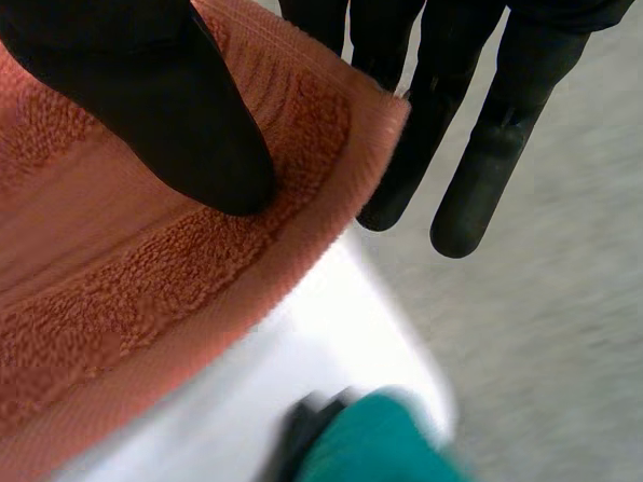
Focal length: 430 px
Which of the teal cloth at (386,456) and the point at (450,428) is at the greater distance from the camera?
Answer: point at (450,428)
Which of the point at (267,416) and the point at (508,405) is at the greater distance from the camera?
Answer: point at (508,405)
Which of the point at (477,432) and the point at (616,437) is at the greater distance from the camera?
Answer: point at (477,432)
